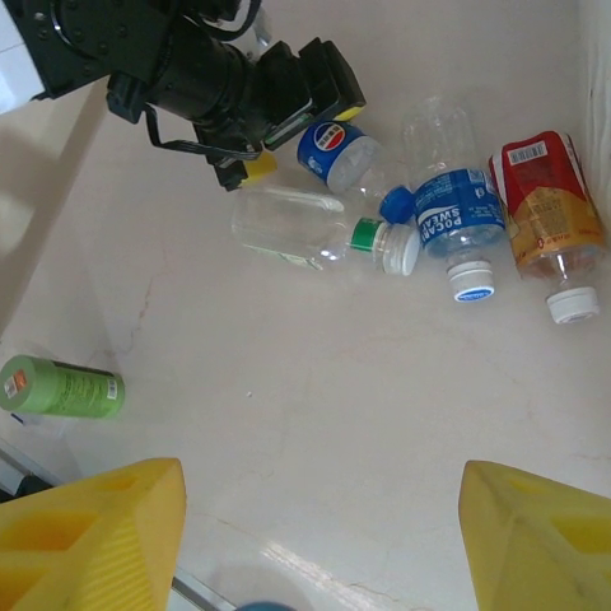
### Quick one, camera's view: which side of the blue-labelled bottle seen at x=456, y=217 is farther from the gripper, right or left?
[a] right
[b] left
[a] right

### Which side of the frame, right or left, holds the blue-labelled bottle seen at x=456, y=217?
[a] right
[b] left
[a] right

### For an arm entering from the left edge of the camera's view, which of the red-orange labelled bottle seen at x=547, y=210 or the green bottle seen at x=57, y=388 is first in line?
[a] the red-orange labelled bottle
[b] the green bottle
[b] the green bottle

